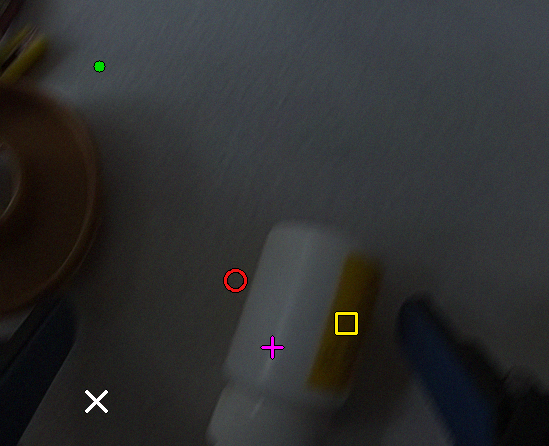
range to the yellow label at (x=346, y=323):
3.8 inches
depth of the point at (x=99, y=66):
5.5 inches
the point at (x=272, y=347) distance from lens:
3.7 inches
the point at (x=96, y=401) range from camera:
4.3 inches
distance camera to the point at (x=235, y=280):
4.9 inches
